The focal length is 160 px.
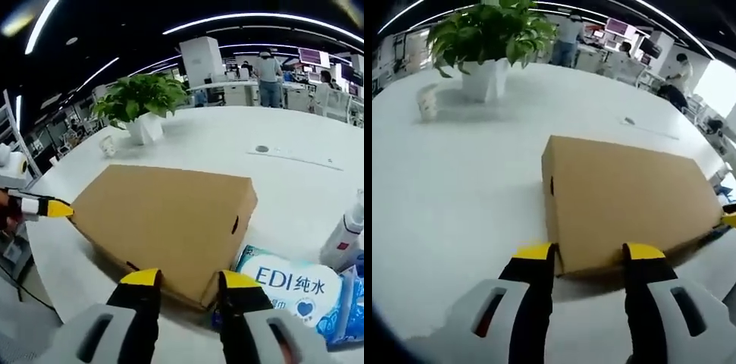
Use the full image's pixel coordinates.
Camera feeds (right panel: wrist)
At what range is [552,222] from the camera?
0.460 feet

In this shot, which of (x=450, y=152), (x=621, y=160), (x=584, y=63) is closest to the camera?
(x=621, y=160)

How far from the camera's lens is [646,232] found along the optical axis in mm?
127

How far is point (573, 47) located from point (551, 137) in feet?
9.124

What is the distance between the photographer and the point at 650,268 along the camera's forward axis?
69 millimetres

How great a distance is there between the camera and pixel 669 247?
0.118m

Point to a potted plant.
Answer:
(485, 38)

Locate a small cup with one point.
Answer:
(427, 102)

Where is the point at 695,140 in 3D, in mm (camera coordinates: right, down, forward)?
(690, -205, 546)

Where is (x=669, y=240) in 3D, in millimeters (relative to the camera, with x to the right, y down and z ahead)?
(112, 62, 123)

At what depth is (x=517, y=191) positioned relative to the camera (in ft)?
0.803

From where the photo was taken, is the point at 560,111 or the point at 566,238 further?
the point at 560,111

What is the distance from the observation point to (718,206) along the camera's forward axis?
164 mm

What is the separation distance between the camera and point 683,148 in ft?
1.471

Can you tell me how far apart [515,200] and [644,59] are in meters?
4.198

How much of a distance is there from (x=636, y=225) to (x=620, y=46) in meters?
3.217

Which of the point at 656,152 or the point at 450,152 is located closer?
the point at 656,152

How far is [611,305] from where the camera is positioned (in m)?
0.154

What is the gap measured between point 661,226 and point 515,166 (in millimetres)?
237

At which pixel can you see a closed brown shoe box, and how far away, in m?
(627, 197), 0.147 m
